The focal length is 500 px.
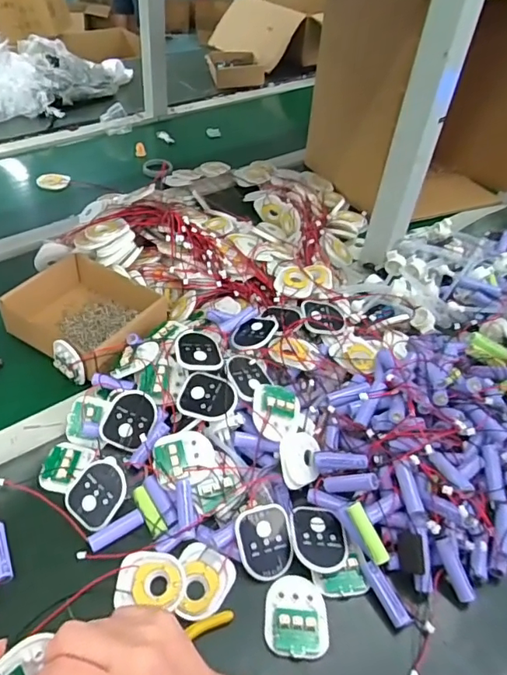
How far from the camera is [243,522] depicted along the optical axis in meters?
0.450

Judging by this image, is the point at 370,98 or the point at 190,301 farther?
the point at 370,98

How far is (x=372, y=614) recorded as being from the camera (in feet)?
1.429

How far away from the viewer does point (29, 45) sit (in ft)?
3.706

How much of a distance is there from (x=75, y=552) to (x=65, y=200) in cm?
65.4

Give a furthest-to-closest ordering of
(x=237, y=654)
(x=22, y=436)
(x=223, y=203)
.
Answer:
(x=223, y=203)
(x=22, y=436)
(x=237, y=654)

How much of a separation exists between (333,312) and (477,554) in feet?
0.971

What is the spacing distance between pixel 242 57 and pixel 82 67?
42.9 cm

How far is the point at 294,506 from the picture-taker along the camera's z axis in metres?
0.488

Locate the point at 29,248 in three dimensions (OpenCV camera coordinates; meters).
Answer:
(-0.319, -0.127, 0.686)

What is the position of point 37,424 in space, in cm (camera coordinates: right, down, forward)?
(-22.9, 9.1, 52.5)

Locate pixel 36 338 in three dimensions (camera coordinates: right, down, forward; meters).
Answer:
(-0.264, 0.000, 0.594)

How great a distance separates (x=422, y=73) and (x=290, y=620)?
0.576 m

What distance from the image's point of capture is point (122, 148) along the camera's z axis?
110.4 centimetres

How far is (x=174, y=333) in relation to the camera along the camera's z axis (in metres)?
0.583

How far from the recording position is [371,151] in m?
0.783

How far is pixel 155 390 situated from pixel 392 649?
300 millimetres

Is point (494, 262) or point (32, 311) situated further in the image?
point (494, 262)

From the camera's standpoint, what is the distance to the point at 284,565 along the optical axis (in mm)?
453

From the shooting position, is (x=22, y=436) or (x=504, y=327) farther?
(x=504, y=327)

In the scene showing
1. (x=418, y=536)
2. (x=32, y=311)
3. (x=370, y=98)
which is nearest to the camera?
(x=418, y=536)

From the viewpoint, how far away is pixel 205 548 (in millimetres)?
454

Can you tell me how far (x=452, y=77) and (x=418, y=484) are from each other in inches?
17.67
